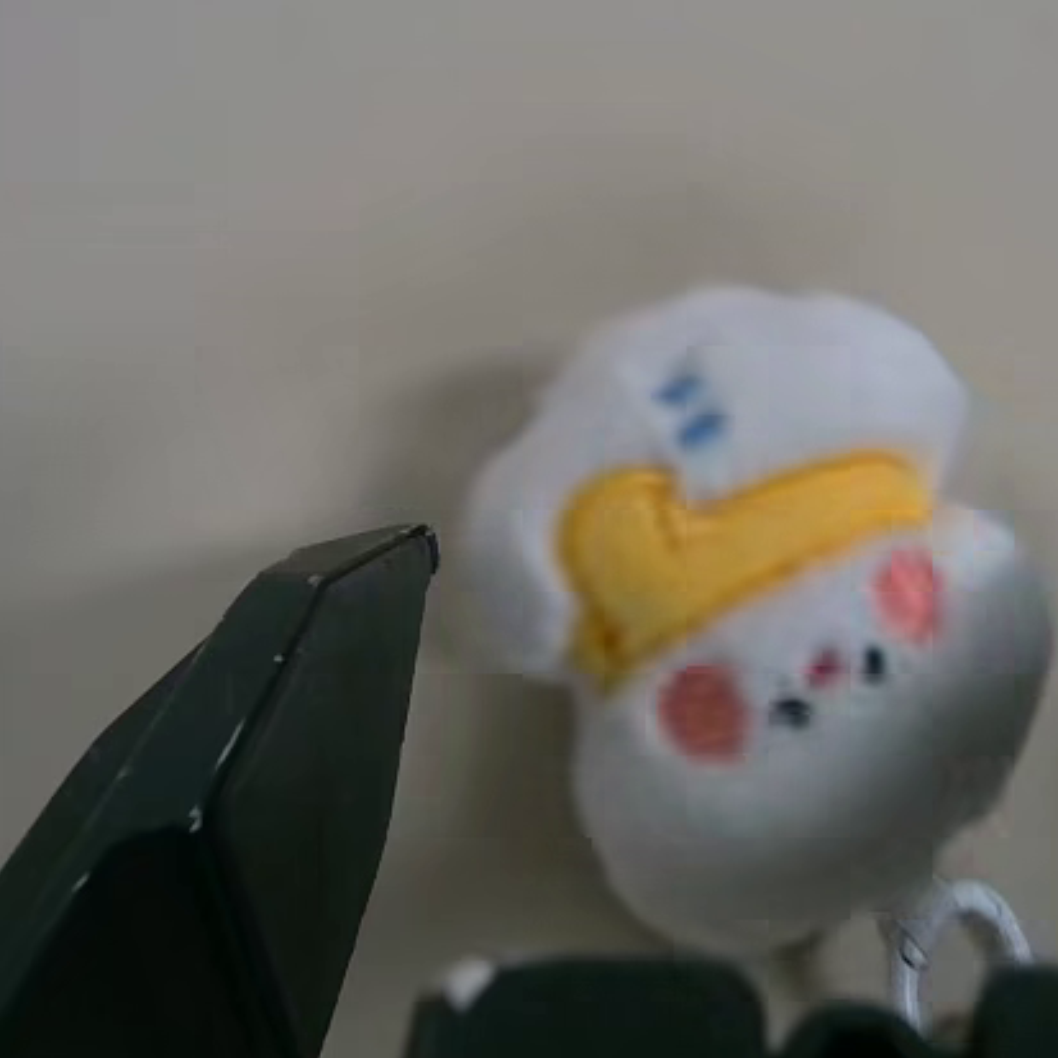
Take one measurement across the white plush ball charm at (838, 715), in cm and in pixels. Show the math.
True span ≈ 7.8 cm
Endpoints: (590, 338), (979, 929)
Span in pixels = √((979 - 590)² + (929 - 338)²) = 708 px
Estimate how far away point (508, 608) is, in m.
0.105
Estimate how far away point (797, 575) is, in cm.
9.8
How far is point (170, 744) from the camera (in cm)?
6.2
